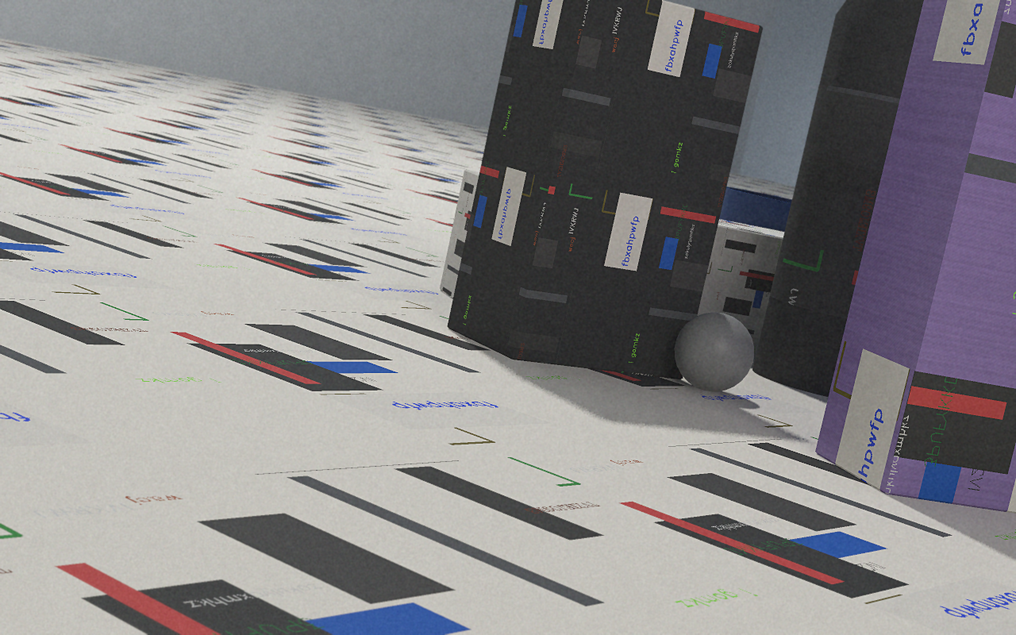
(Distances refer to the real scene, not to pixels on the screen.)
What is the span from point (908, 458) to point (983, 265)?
75mm

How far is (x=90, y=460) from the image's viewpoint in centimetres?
43.7

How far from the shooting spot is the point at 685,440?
0.644m

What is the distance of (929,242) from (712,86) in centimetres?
17.9

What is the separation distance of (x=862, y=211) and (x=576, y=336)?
0.559 ft

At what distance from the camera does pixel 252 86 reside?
4079 mm

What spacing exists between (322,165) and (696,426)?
1.135 metres

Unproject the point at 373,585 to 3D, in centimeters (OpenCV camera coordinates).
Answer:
(-3.0, 6.0, 38.3)

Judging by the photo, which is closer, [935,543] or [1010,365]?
[935,543]

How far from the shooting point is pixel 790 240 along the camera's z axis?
0.863 m

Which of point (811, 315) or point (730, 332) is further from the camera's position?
point (811, 315)

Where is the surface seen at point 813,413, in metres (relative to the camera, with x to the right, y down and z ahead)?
(0.140, 0.044, 0.783)

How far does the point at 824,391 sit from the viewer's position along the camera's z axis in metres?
0.846

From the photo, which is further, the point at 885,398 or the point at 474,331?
the point at 474,331

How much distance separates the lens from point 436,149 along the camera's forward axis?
273.8 centimetres

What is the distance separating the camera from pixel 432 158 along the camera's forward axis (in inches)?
95.14

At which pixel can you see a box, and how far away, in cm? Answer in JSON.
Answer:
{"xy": [602, 182], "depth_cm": 75.2}

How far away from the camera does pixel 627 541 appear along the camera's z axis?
47.2 cm
